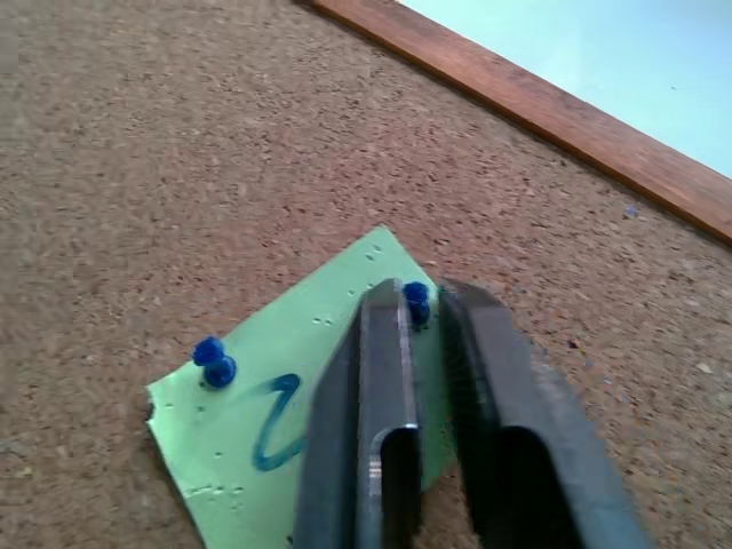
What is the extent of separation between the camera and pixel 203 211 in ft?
0.387

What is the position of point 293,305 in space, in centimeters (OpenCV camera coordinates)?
(-1.6, 0.8, 10.6)

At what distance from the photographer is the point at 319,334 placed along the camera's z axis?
104 millimetres

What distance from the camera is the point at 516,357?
2.58 inches

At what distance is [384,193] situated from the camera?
4.75 inches

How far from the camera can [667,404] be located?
0.323 ft

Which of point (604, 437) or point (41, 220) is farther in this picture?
point (41, 220)

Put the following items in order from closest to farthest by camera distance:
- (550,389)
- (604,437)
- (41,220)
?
(550,389) < (604,437) < (41,220)

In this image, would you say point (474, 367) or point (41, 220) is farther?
point (41, 220)

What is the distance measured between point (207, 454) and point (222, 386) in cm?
1.4

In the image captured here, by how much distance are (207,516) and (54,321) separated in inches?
2.31

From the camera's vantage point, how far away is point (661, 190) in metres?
0.120

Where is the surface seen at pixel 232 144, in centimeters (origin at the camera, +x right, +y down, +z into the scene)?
(-3.6, -3.7, 12.7)

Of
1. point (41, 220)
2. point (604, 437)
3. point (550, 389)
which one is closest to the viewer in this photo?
point (550, 389)

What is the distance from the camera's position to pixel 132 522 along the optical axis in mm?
88

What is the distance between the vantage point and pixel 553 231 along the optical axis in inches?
4.58

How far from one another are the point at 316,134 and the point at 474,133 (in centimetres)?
4.6

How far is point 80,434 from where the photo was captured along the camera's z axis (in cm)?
9.5

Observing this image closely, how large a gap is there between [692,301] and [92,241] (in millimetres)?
151

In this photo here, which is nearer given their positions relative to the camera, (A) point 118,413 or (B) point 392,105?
(A) point 118,413

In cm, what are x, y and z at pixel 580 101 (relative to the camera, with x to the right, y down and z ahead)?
(6.6, -5.2, 13.3)

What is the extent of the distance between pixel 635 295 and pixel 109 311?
12.8 centimetres
